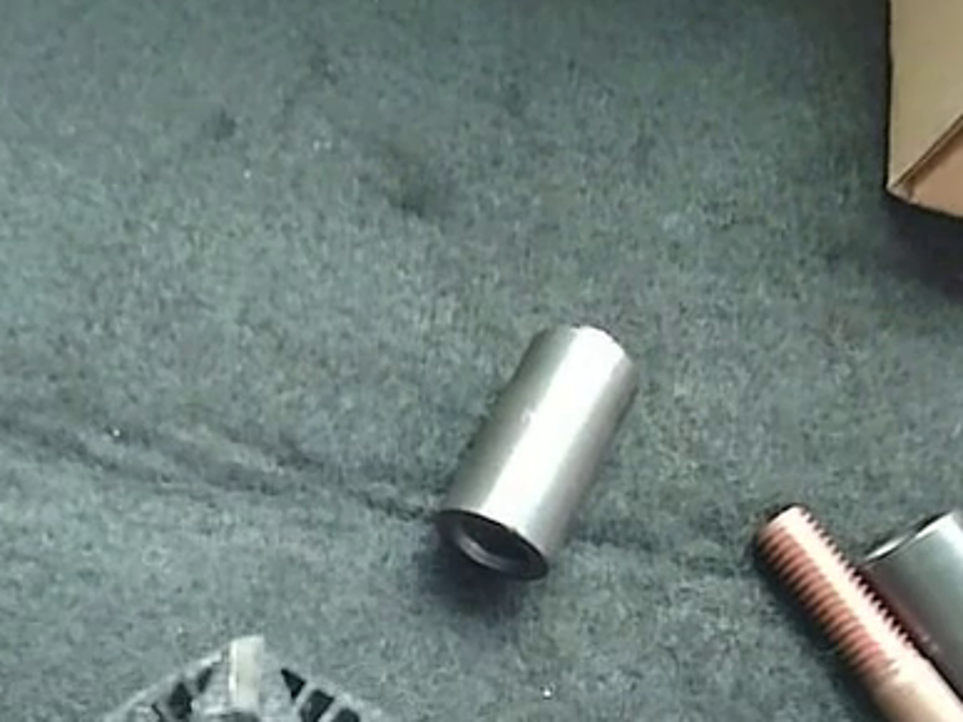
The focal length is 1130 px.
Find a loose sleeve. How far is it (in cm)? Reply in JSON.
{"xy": [536, 451], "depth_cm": 15.3}
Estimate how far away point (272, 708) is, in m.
0.115
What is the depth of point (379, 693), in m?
0.155
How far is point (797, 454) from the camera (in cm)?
18.2
